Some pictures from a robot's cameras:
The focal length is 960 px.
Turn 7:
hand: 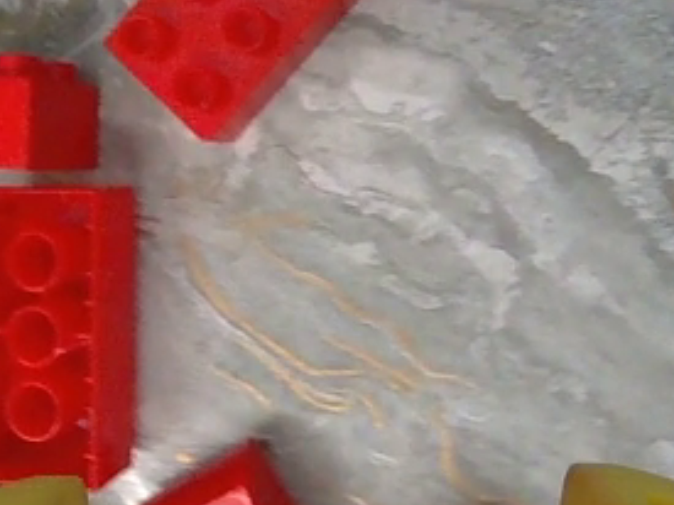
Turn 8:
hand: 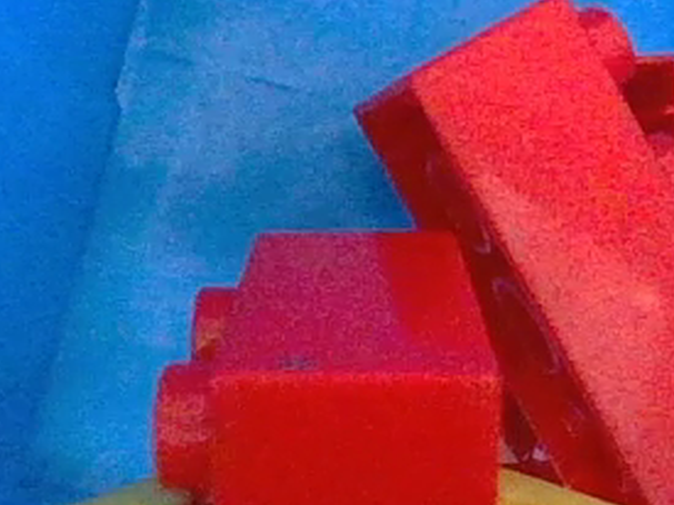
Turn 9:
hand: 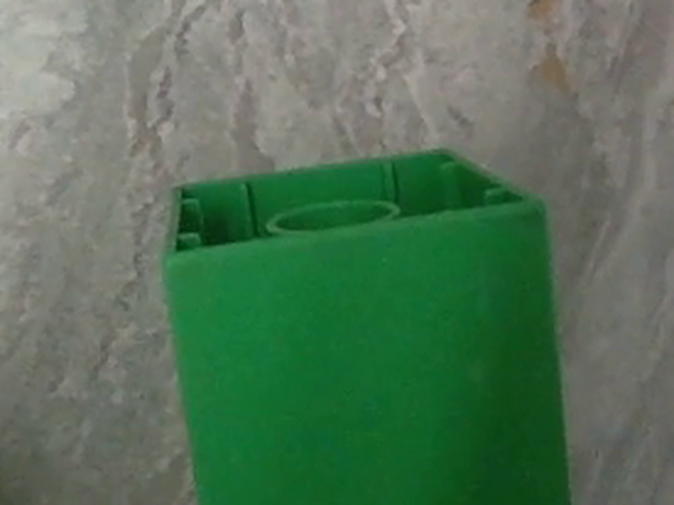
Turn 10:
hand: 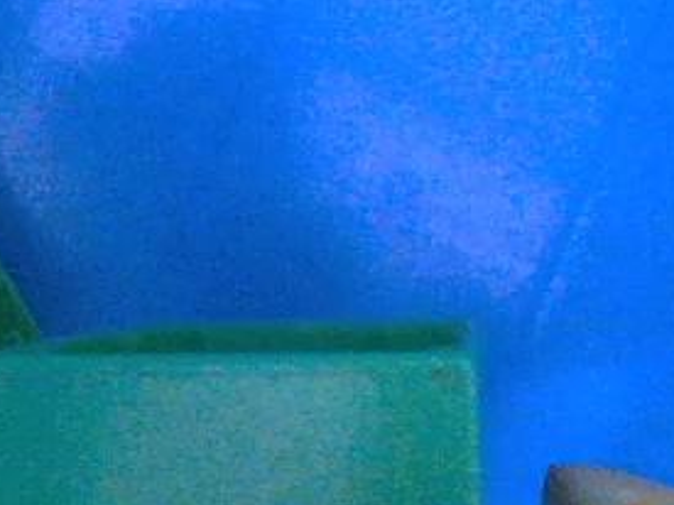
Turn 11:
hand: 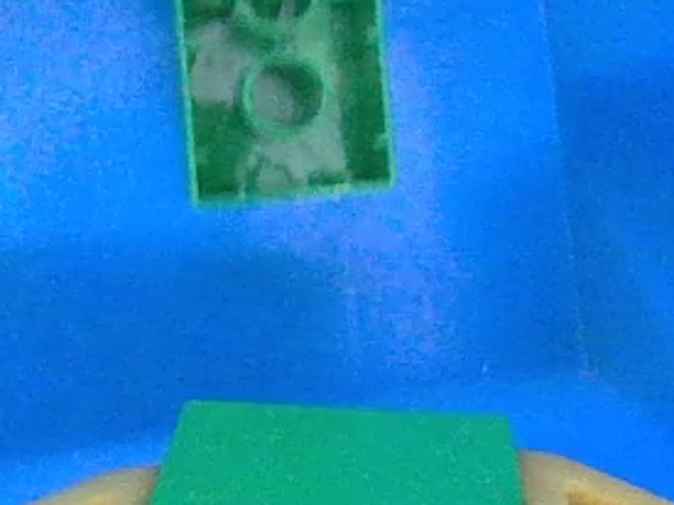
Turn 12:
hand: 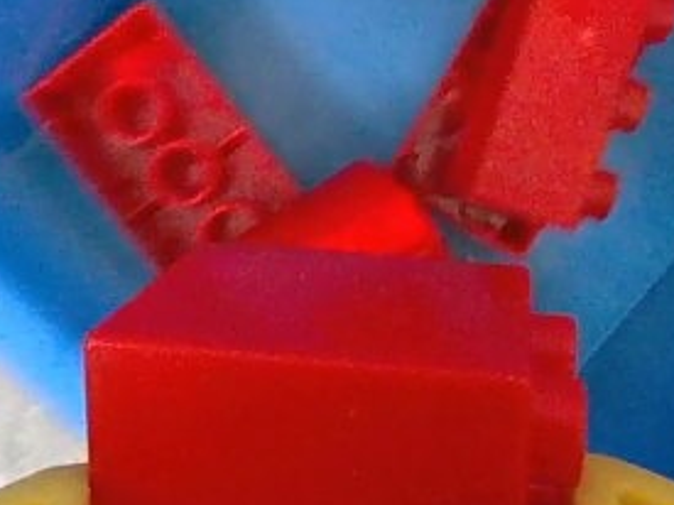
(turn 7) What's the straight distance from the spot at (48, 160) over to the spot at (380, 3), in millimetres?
79 millimeters

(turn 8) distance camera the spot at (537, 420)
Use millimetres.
113 millimeters

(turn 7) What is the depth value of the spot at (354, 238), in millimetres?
210 millimeters

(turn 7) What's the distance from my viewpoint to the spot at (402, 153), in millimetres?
206 millimeters

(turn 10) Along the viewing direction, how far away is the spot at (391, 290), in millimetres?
110 millimeters

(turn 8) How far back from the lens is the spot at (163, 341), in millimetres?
150 millimeters

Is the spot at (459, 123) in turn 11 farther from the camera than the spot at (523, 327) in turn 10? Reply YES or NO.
YES

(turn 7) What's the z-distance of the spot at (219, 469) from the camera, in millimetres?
211 millimeters

